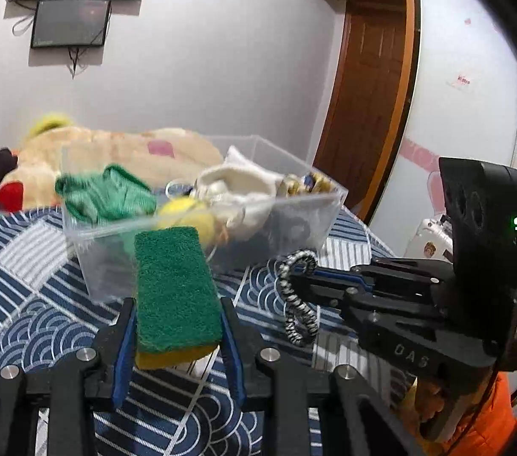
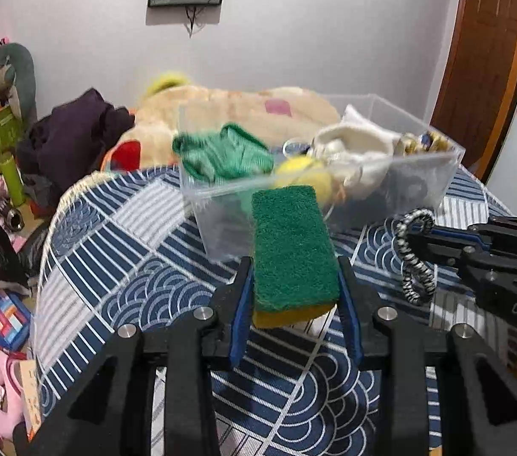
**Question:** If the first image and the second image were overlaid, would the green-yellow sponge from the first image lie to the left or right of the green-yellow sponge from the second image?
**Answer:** Left

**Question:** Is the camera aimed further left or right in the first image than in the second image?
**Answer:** Right

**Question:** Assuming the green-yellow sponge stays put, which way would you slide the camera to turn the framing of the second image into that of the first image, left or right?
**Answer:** Right

